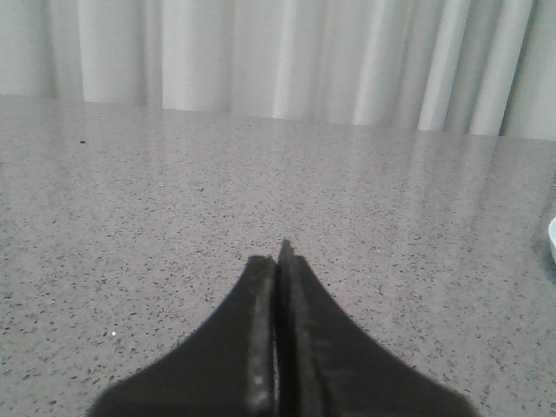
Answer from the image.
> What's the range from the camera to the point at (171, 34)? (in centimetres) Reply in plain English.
It's roughly 65 cm from the lens.
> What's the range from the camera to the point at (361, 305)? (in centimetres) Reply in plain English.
It's roughly 25 cm from the lens.
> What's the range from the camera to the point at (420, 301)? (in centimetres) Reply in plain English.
It's roughly 26 cm from the lens.
